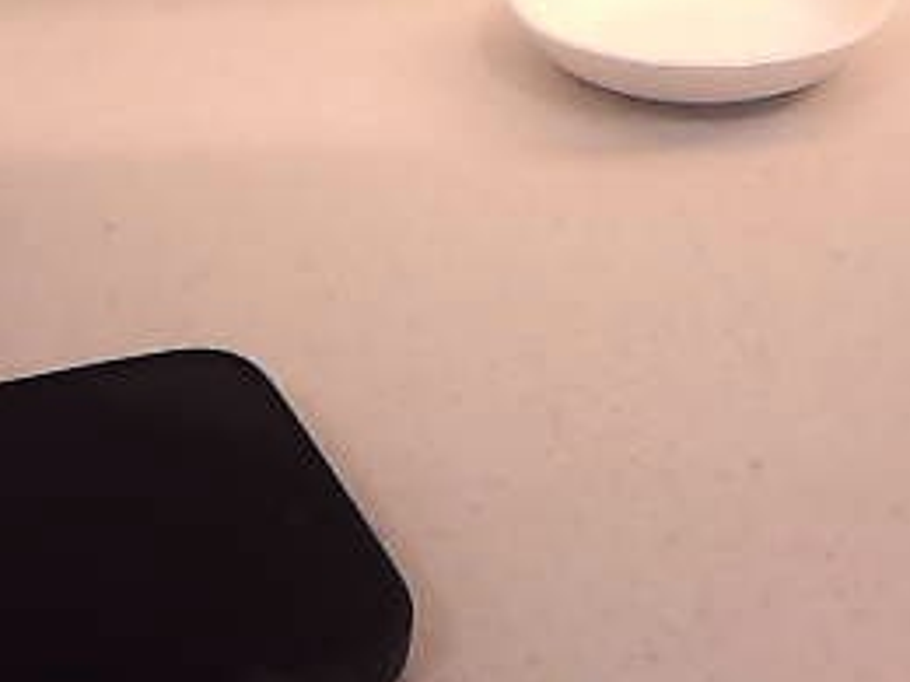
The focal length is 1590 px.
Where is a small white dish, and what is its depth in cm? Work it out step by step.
Location: (705, 5)
Opposite edges: (509, 12), (890, 12)
Size in the image = 890 - 509 = 381 px
Actual size ≈ 9.9 cm
Depth = focal length * actual size / size in the image = 1590 * 9.9 / 381 = 41.3 cm
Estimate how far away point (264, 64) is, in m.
0.43
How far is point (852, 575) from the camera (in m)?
0.26
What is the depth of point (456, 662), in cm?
24.2
